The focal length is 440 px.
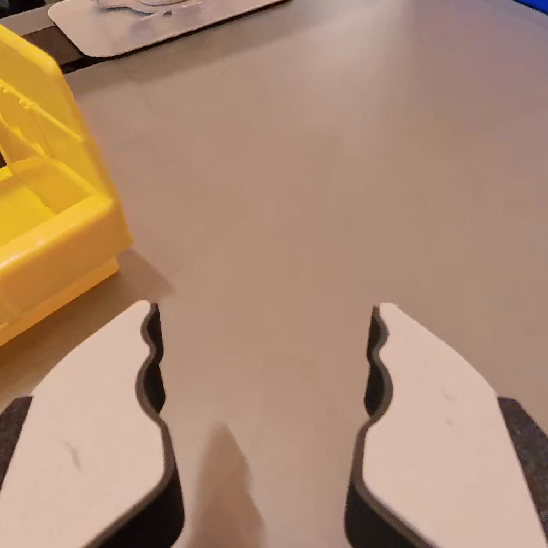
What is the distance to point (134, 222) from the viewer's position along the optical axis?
0.272 metres

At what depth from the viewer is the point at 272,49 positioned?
417 mm

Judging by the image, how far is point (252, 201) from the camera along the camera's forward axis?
27.8 centimetres

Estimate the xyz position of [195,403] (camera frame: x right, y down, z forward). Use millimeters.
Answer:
(-35, 58, 185)

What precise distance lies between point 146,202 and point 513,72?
28.9cm

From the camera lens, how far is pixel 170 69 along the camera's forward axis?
407mm

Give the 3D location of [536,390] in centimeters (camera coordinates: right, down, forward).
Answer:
(10.9, 5.0, 17.9)

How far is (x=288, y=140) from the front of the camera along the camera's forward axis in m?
0.321

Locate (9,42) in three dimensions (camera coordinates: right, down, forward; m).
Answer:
(-0.105, -0.088, 0.188)

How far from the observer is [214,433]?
0.175 metres

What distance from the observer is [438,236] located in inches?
9.71

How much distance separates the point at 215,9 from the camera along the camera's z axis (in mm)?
478

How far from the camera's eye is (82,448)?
0.073 meters
